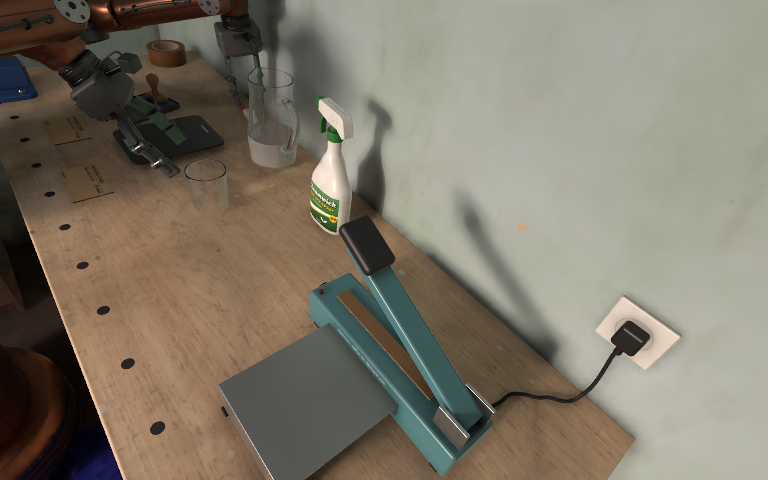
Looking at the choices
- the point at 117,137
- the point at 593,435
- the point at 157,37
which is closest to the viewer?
the point at 593,435

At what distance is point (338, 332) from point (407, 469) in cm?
21.5

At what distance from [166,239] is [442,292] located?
0.553 m

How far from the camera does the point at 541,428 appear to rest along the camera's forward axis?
2.163ft

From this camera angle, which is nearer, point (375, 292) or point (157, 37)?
point (375, 292)

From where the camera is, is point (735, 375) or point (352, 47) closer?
point (735, 375)

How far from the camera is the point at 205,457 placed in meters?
0.561

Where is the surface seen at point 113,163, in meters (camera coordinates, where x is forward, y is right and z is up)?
(0.983, -0.627, 0.177)

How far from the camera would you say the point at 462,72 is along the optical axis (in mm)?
676

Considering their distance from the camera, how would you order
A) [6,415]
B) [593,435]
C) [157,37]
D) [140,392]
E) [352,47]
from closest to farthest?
[140,392] → [593,435] → [352,47] → [6,415] → [157,37]

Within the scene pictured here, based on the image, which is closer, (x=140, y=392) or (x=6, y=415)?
(x=140, y=392)

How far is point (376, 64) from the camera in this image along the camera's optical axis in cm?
82.1

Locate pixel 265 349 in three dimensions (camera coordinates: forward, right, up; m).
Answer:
(0.689, -0.193, -0.178)

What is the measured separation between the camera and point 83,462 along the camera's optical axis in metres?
1.298

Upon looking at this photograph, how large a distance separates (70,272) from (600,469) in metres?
0.921

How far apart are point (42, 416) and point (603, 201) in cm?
151.2

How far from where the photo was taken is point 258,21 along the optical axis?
1.102 metres

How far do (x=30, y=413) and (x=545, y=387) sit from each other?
137.6cm

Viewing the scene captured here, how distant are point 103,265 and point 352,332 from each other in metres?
0.483

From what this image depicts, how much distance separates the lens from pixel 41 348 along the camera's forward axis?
5.064ft

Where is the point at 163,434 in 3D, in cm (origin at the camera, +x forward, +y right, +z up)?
(57.4, -29.8, -26.3)

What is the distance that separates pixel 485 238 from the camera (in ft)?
2.514

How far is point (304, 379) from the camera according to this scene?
598mm
